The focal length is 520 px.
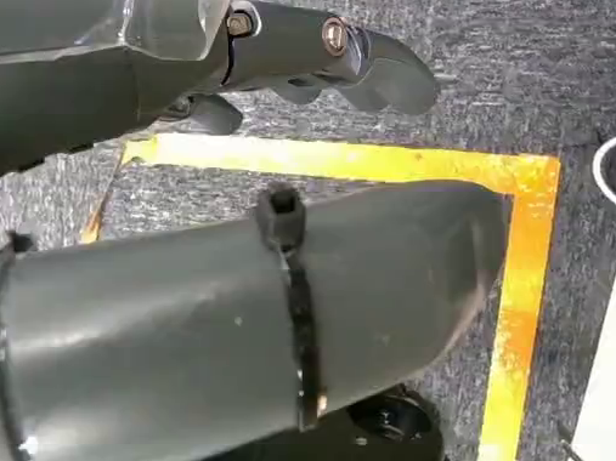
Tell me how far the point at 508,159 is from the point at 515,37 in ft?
0.432

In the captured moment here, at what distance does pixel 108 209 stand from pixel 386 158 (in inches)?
16.84

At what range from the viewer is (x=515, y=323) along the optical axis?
0.608m

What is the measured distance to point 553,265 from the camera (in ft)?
1.914

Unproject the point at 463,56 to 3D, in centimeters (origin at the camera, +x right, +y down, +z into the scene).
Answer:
(17.4, -19.5, 58.2)

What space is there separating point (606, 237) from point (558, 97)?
0.525ft

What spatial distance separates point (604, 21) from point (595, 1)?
2.2 centimetres

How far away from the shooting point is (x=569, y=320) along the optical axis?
58.8 centimetres

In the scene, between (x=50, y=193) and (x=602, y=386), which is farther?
(x=50, y=193)

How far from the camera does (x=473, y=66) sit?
0.581 metres

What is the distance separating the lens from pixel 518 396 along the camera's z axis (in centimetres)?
62.0

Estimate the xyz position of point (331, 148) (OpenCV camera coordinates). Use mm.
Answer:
(29, -102, 653)

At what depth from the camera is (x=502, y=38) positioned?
0.566 meters

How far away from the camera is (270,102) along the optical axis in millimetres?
670

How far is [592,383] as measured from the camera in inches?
22.76

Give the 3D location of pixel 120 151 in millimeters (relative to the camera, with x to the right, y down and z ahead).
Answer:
(-274, -117, 761)

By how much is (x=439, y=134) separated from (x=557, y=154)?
129 mm

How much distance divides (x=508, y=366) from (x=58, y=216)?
691mm

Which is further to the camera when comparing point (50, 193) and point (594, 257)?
point (50, 193)

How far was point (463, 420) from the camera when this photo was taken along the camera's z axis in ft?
2.126
